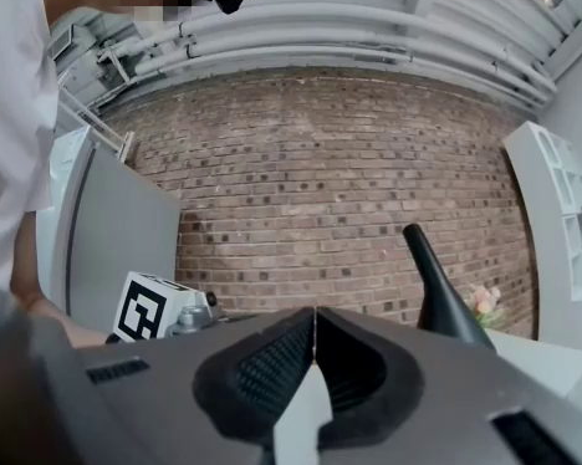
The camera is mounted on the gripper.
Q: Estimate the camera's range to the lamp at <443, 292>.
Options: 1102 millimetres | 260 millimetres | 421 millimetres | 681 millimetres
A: 260 millimetres
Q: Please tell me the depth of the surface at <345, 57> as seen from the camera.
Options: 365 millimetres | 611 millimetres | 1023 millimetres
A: 1023 millimetres
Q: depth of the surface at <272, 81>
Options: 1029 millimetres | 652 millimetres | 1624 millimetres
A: 1029 millimetres
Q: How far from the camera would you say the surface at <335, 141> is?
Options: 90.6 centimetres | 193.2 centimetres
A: 90.6 centimetres
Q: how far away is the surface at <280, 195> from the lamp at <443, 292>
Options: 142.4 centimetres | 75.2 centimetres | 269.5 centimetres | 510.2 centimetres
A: 75.2 centimetres
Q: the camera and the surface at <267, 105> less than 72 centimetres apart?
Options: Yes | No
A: No
